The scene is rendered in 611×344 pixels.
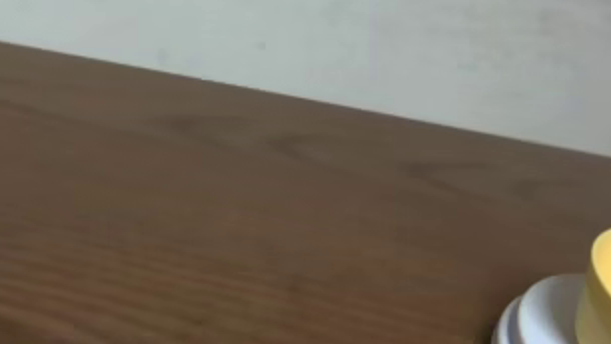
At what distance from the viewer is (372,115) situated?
631 millimetres

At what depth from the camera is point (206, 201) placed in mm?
434

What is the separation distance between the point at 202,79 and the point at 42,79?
0.149m

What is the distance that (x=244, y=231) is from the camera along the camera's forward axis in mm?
416

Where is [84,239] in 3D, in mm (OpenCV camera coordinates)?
(-129, 39, 365)

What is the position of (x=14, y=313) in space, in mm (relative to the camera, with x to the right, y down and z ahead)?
(-144, 70, 303)

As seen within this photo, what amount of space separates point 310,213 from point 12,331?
0.221m

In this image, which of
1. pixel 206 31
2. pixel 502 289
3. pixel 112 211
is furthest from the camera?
pixel 206 31

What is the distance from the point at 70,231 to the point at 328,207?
18.2 cm

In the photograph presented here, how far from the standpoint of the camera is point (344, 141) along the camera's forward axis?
568 millimetres

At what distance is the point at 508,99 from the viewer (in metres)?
0.641

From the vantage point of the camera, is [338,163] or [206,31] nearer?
[338,163]

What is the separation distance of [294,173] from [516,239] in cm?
16.6

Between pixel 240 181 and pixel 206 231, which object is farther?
pixel 240 181

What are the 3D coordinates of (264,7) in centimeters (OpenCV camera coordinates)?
(-3.8, -14.6, 58.1)

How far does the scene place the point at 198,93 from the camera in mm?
578

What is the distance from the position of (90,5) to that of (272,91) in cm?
18.5

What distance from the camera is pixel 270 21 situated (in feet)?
1.927

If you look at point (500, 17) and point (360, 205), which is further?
point (500, 17)

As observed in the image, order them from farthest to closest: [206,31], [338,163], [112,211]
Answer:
[206,31] → [338,163] → [112,211]

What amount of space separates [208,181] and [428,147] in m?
0.227

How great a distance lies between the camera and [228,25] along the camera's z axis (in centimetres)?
58.5

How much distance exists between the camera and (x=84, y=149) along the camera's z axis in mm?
450
